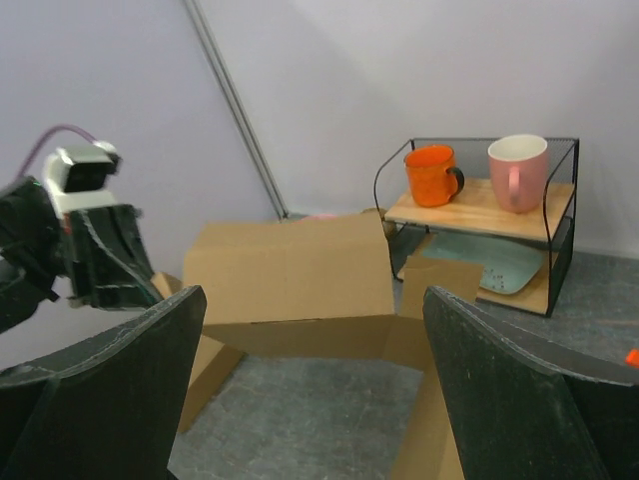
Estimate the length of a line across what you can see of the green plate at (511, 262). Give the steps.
Real size ≈ 21.5 cm
Edges: (431, 241), (532, 276)
Size in pixels = √((532 - 431)² + (276 - 241)²) = 107 px
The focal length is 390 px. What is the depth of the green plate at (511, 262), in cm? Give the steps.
Distance = focal length · real size / size in pixels = 390 · 21.5 / 107 = 78.4 cm
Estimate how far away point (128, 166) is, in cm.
88.3
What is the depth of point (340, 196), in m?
1.079
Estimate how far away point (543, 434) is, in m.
0.071
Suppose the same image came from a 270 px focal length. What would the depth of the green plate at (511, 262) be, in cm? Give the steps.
Distance = focal length · real size / size in pixels = 270 · 21.5 / 107 = 54.3 cm
